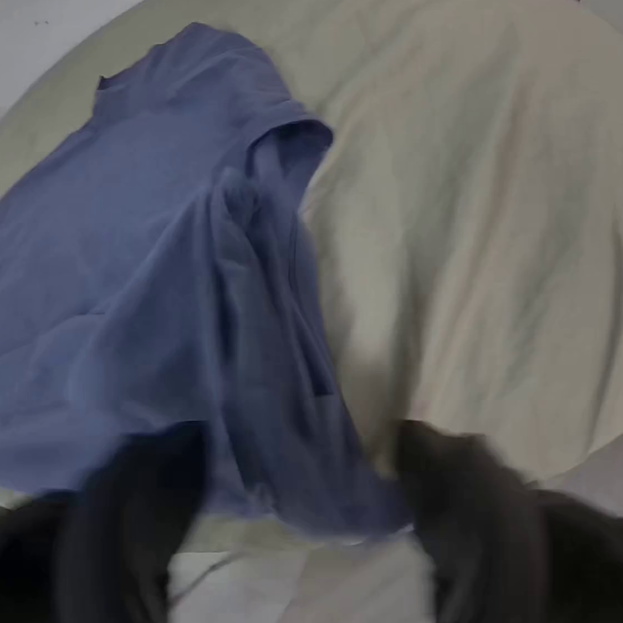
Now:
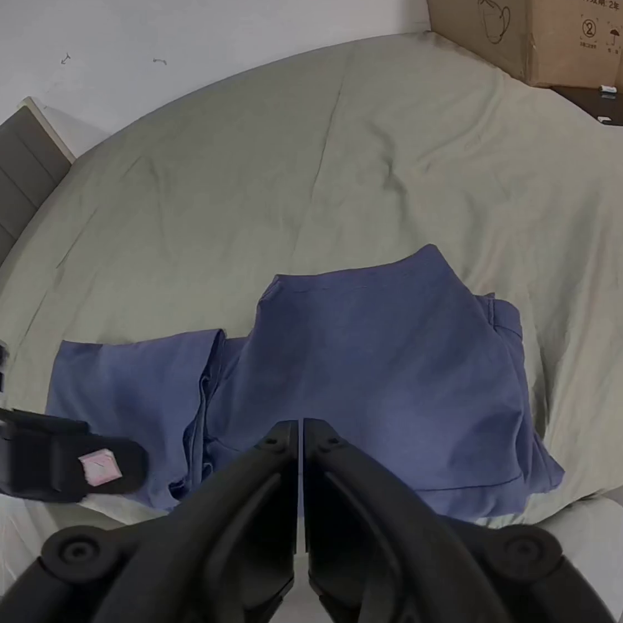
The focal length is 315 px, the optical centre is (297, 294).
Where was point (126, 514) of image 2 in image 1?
[13, 500]
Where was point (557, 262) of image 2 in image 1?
[446, 125]
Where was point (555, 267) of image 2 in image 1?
[442, 132]
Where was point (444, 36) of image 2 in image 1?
out of view
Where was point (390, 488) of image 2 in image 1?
on the gripper
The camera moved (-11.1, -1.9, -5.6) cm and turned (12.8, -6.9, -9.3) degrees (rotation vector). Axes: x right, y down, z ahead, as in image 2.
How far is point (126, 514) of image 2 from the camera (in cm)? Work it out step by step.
In image 1: (13, 500)
Lens distortion: too large to triangulate
Estimated depth ≈ 20.6 cm
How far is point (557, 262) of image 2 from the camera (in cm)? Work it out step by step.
In image 1: (446, 125)
Lens distortion: too large to triangulate
Estimated depth ≈ 21.6 cm
